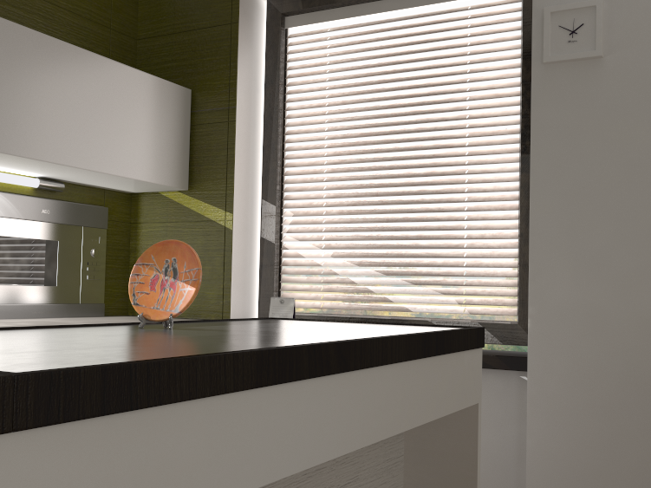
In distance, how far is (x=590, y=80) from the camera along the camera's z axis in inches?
95.1

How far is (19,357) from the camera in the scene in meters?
0.93

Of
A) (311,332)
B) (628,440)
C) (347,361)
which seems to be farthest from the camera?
(628,440)

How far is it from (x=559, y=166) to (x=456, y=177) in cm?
1089

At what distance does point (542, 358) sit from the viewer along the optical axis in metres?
2.43

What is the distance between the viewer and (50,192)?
3.06 metres

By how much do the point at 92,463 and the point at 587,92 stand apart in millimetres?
2058

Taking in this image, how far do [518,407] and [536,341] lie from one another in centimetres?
27

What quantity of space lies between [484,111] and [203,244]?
1098 cm

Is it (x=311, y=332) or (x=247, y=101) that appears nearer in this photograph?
(x=311, y=332)

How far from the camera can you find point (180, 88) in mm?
3241

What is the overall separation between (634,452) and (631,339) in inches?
13.2

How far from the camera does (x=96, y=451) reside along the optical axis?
0.81m

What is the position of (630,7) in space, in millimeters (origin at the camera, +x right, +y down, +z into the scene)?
(940, -729, 2373)

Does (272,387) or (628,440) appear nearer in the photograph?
(272,387)

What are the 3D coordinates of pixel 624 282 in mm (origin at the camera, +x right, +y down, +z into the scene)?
(909, 116, 2326)

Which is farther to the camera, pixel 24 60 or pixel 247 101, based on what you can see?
pixel 247 101

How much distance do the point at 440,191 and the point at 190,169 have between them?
1.08m

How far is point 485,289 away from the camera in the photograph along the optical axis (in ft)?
9.37

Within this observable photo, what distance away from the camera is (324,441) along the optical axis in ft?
4.10

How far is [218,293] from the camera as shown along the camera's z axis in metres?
3.19

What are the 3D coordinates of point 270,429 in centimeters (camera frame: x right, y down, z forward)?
(-8, 27, 111)

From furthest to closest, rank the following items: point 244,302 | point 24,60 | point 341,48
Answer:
point 341,48 → point 244,302 → point 24,60
